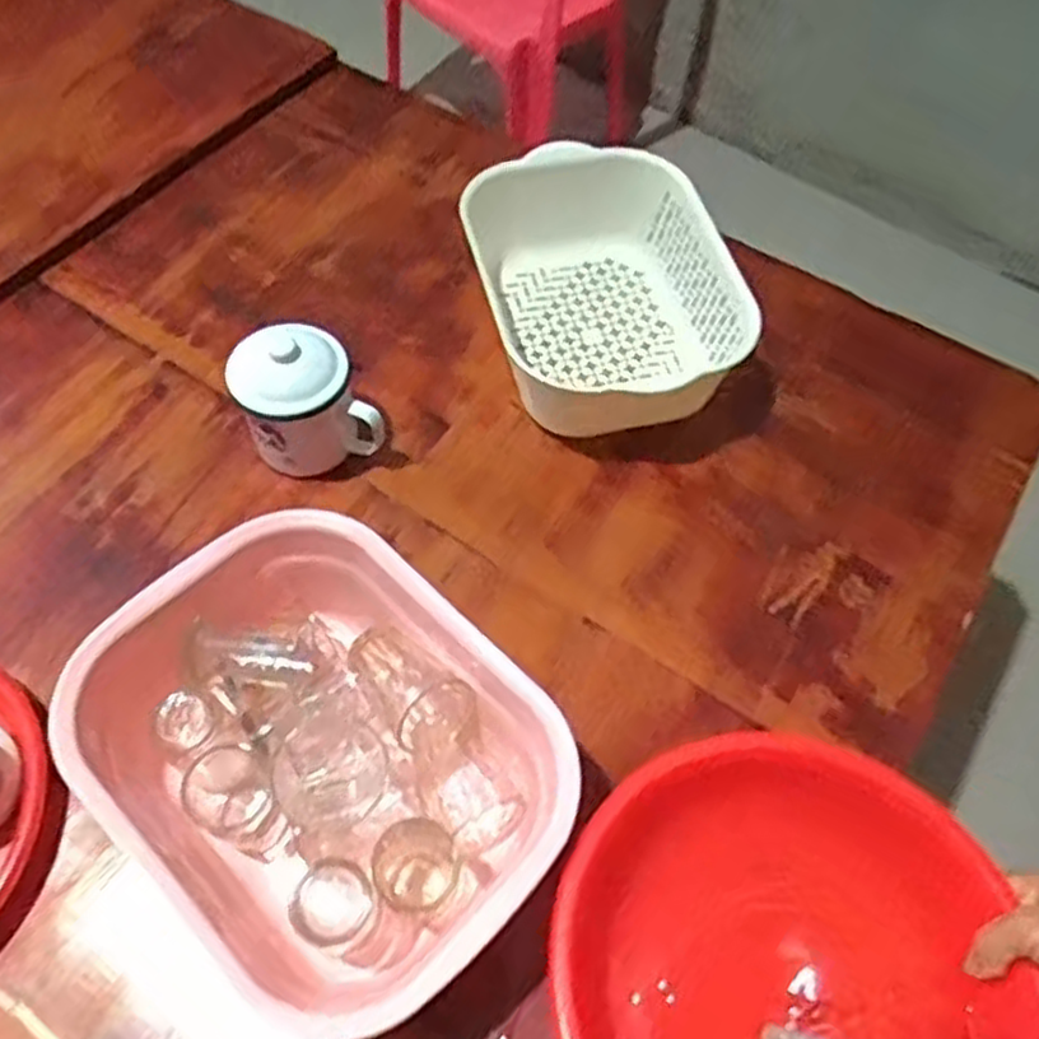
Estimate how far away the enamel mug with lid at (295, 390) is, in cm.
73.2
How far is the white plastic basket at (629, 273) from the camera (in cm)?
82.1
